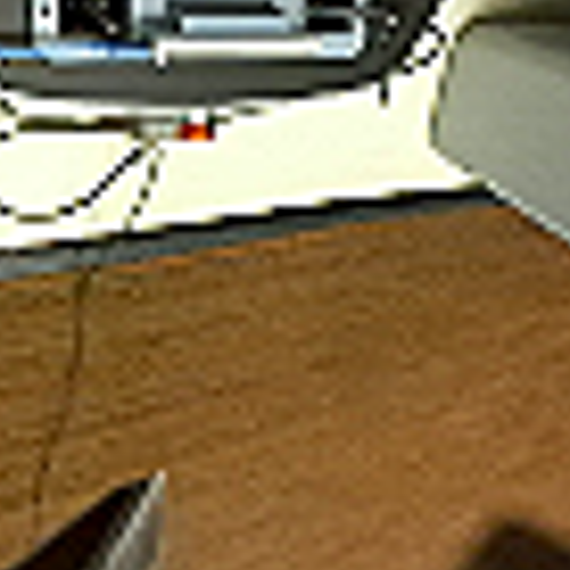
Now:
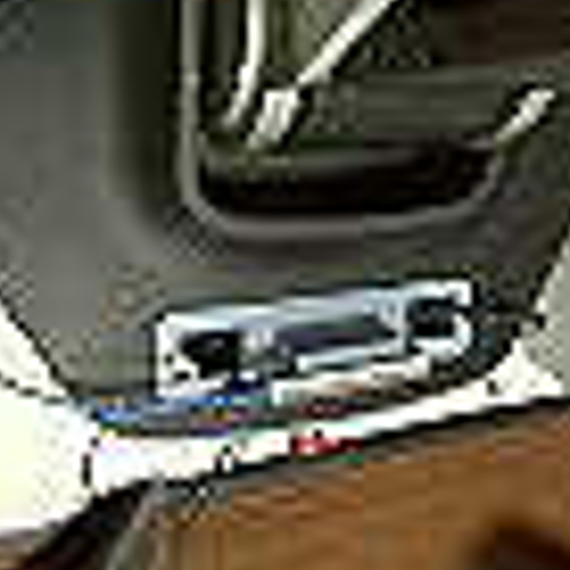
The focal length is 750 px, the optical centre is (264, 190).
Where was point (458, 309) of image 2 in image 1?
[356, 10]
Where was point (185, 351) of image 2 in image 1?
[65, 3]
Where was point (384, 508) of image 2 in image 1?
[283, 281]
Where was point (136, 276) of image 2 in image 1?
out of view
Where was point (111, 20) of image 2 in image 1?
out of view
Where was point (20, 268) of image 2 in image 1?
out of view
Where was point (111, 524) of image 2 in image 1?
on the gripper
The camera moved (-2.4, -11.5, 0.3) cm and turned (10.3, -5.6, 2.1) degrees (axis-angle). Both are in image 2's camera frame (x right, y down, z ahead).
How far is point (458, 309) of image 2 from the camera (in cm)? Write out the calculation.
In image 1: (356, 10)
Lens distortion: small
With the camera's turn undone = (356, 10) rotated by (-10.3, 5.6, -2.1) degrees = (424, 142)
Disparity in y = 142 - 309 = -167 px
Pixels from centre = 142 - 190 = -48 px
Depth = (focal length * move down - pixels from centre * move ahead) / disparity = (750 * (-11.5) - (-48) * 0.3) / (-167) = (-8625 - (-14.4)) / (-167) = -8610.6 / (-167) = 51.6 cm
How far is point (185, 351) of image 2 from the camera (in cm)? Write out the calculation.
In image 1: (65, 3)
Lens distortion: small
With the camera's turn undone = (65, 3) rotated by (-10.3, 5.6, -2.1) degrees = (142, 150)
Disparity in y = 150 - 351 = -201 px
Pixels from centre = 150 - 190 = -40 px
Depth = (focal length * move down - pixels from centre * move ahead) / disparity = (750 * (-11.5) - (-40) * 0.3) / (-201) = (-8625 - (-12)) / (-201) = -8613 / (-201) = 42.9 cm
